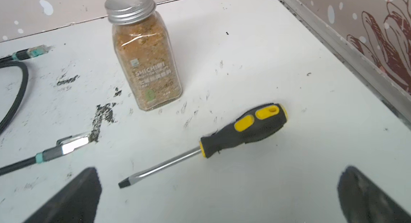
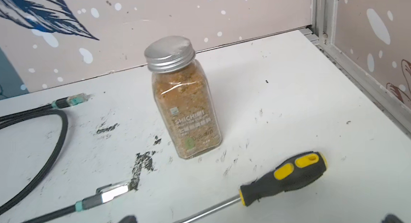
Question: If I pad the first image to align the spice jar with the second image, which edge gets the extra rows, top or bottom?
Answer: top

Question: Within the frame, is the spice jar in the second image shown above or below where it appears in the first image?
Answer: below

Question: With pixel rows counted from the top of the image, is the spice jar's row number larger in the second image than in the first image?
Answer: yes

